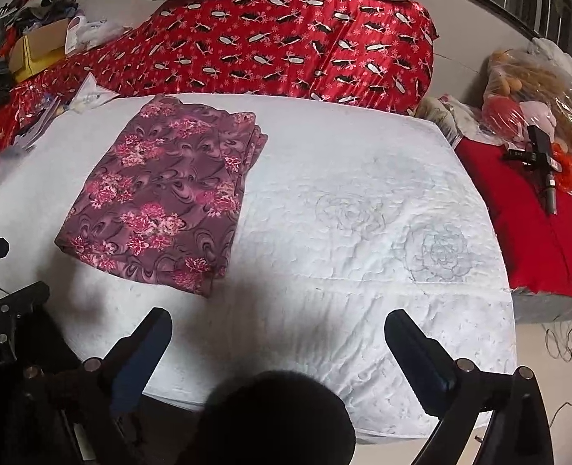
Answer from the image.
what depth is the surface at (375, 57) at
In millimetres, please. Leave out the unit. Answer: 487
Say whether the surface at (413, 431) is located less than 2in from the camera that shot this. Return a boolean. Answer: False
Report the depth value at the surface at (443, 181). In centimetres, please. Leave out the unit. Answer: 34.9
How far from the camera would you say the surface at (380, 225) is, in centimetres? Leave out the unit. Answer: 28.0
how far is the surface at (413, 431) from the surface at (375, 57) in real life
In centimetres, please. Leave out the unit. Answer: 68.6
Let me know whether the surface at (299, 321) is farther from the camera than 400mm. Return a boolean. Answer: False
